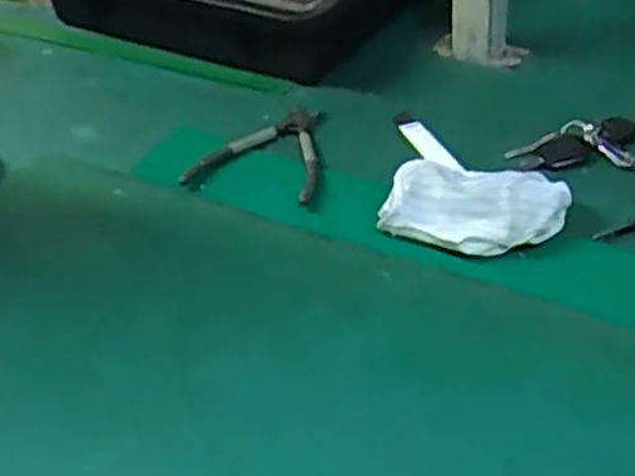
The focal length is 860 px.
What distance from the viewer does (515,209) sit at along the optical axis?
59.1 cm

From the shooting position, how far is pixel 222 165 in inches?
27.85

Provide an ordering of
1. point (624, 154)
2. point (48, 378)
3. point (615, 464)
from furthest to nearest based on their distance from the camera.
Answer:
1. point (624, 154)
2. point (48, 378)
3. point (615, 464)

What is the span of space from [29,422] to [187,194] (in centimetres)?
21.4

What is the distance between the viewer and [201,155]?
71.9 cm

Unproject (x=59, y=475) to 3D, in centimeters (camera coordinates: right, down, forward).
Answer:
(-15.2, 14.0, 51.4)

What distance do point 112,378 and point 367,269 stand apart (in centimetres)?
18.4

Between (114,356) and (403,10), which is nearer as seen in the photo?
(114,356)

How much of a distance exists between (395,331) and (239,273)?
0.131 meters

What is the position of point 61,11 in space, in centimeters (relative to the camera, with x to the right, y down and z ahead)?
(-26.3, -23.3, 89.9)

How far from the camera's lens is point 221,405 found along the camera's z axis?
0.533m

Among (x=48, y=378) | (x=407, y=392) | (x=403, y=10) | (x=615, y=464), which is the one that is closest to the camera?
(x=615, y=464)

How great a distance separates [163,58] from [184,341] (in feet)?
1.255

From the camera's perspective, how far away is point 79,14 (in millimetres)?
891

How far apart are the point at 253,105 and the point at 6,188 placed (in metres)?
0.222

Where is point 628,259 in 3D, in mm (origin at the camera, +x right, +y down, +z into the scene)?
(214, 15, 583)

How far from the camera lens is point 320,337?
0.551 metres

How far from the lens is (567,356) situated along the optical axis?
1.680 ft

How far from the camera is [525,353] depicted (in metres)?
0.517

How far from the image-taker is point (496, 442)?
1.535ft

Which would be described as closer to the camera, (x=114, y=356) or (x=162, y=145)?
(x=114, y=356)

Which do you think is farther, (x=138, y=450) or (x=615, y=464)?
(x=138, y=450)

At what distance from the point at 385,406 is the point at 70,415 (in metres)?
0.201
